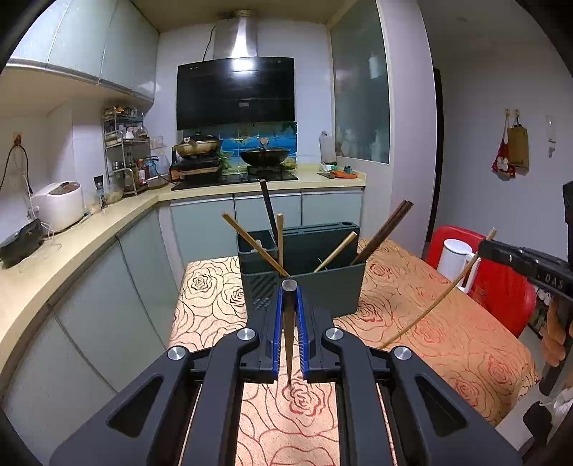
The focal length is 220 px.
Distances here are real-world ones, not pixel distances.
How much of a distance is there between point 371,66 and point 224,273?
127.0 centimetres

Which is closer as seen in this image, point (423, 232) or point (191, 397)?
point (191, 397)

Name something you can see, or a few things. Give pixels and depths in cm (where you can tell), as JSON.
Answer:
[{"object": "red chair", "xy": [501, 287]}, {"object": "dark green utensil holder", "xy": [322, 287], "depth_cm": 35.2}, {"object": "dark chopstick", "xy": [289, 333]}]

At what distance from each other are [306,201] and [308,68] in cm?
113.7

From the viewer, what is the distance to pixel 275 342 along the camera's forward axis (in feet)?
0.257

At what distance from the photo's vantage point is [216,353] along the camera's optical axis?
0.069 metres

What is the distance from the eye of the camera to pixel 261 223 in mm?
1217

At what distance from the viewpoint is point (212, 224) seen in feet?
3.833

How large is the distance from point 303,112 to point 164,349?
5.948ft

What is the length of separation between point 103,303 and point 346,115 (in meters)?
1.679

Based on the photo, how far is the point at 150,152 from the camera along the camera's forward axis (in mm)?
1382

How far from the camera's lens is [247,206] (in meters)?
1.164

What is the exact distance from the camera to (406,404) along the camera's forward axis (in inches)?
1.79

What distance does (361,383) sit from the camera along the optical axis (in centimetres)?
5.4

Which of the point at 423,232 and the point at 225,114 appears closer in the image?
the point at 423,232

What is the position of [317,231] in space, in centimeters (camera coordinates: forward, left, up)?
(36.4, -5.3, 1.1)

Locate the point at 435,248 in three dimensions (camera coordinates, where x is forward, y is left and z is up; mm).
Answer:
(868, -705, -49)

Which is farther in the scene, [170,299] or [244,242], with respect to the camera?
[170,299]
